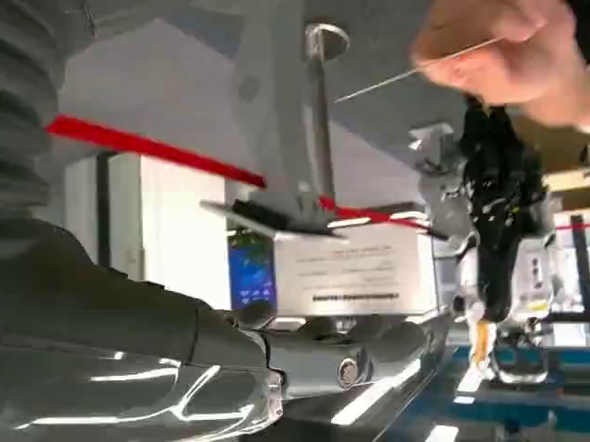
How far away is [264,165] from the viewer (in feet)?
4.341

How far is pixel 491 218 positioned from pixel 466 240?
0.244 m

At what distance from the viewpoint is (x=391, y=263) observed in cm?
747.7

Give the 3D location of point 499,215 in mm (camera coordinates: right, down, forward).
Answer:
(945, -23, 1784)

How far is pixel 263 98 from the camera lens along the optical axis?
52.72 inches

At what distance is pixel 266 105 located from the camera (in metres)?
1.329

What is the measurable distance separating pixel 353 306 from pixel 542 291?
20.422 feet

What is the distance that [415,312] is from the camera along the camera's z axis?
7.161 meters

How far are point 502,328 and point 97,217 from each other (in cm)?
310.7

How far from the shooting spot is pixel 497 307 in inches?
66.44

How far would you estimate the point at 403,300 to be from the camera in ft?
23.949

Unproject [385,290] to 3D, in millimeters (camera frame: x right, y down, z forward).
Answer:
(1731, 1323, 7476)

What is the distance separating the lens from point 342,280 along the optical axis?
793.3 cm

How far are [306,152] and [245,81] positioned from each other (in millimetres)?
319

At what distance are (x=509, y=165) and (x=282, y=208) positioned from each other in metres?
1.230

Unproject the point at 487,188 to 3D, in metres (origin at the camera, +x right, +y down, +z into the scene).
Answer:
(0.899, -0.153, 1.807)

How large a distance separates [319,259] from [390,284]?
1572 mm

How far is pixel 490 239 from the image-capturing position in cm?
175.8
